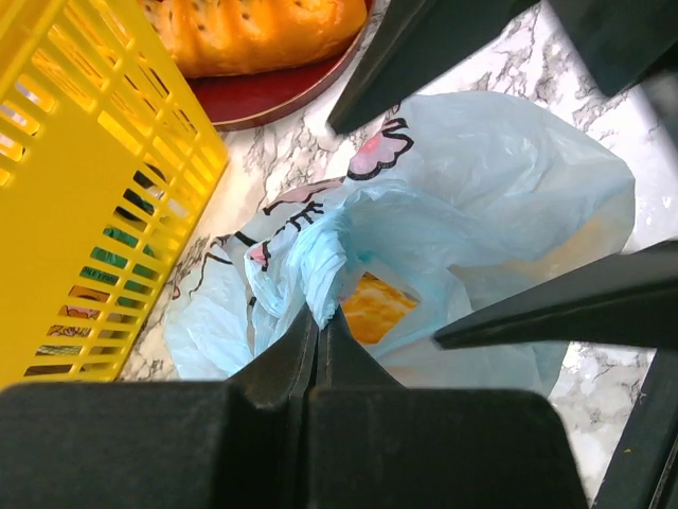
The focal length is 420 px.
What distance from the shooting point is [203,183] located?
0.383 meters

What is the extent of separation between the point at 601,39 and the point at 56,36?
250mm

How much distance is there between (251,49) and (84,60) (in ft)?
0.639

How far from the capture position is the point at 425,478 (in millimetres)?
29

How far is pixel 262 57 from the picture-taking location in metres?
0.404

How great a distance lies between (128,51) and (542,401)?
0.299 metres

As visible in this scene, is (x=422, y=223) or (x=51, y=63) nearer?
(x=422, y=223)

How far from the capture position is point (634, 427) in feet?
0.965

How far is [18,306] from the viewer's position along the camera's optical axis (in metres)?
0.250

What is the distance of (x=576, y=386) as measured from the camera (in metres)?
0.306

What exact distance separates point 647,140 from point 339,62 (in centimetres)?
27.6

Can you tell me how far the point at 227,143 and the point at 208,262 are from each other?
259mm

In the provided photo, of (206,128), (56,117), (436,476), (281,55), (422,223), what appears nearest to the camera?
(436,476)

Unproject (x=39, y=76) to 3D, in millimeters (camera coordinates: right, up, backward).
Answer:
(-154, 93, -209)

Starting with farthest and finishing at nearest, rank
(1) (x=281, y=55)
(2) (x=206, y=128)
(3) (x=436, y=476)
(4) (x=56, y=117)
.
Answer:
(1) (x=281, y=55) → (2) (x=206, y=128) → (4) (x=56, y=117) → (3) (x=436, y=476)

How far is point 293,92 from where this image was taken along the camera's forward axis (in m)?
0.416

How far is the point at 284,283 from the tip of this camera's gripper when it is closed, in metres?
0.021

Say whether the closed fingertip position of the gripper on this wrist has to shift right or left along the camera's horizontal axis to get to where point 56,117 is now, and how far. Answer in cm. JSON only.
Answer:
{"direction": "left", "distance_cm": 15.1}

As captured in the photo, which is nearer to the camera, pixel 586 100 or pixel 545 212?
pixel 545 212

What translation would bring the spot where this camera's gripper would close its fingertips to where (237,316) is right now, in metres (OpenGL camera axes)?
(-0.036, -0.005, -0.022)

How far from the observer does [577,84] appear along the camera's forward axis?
0.366m

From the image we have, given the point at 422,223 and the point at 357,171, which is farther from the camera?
the point at 357,171

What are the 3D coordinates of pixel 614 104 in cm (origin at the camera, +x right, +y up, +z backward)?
(23.6, 13.4, -35.4)

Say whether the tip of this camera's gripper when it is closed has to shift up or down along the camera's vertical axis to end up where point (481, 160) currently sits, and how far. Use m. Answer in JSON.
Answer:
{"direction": "up", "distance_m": 0.067}

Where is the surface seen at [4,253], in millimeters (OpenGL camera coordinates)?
(-188, 3, -229)

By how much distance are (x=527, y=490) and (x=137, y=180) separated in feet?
1.103

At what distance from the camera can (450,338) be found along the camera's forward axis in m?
0.129
